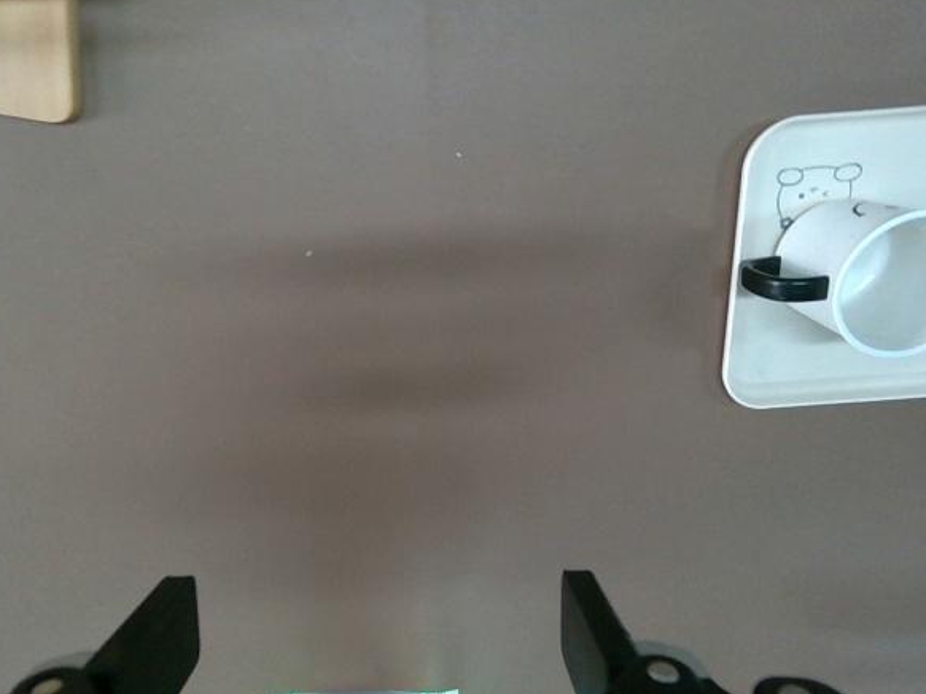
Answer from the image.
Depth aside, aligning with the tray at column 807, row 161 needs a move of 28 cm to the right and 17 cm up.
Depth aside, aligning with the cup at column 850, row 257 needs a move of 27 cm to the right and 10 cm up.
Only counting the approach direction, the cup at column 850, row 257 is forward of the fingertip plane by 22 cm.
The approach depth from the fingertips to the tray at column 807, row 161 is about 28 cm.
